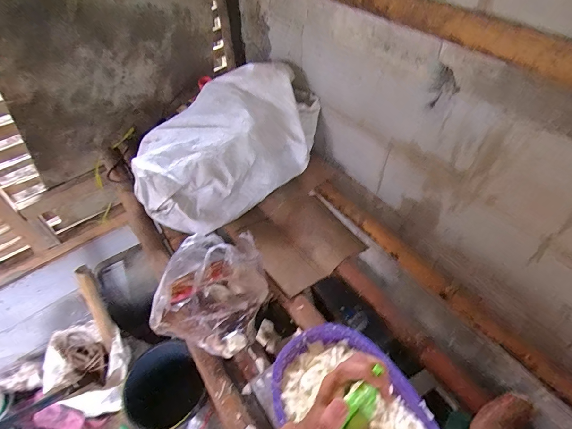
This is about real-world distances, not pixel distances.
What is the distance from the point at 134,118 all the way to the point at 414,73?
0.93 meters

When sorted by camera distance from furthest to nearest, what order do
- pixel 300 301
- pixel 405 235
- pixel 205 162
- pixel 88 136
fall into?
pixel 88 136 > pixel 405 235 > pixel 205 162 > pixel 300 301

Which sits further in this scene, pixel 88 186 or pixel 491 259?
pixel 88 186

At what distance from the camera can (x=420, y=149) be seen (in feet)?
2.62

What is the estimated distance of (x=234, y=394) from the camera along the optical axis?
60.4 centimetres

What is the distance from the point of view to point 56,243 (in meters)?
1.18

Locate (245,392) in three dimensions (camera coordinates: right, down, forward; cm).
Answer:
(-7.7, 33.6, 61.7)

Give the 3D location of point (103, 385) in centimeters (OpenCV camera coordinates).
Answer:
(-68.6, 64.2, 121.9)

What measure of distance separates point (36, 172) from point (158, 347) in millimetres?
817

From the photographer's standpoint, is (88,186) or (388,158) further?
(88,186)

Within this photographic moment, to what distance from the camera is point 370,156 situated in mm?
956

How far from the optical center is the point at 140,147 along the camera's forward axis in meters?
0.93

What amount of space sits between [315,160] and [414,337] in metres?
0.61

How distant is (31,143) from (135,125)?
31.2 centimetres

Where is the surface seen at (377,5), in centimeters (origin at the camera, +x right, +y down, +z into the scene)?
(18.4, -42.1, 63.9)

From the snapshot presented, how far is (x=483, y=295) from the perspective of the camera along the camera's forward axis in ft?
2.77

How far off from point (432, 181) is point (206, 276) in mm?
588

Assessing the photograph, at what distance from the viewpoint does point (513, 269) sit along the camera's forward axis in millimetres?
739

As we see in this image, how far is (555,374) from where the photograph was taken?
641 mm

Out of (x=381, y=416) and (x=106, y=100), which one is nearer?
(x=381, y=416)

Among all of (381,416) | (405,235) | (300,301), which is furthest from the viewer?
(405,235)

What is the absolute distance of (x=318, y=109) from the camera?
1024mm

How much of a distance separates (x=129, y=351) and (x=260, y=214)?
888mm
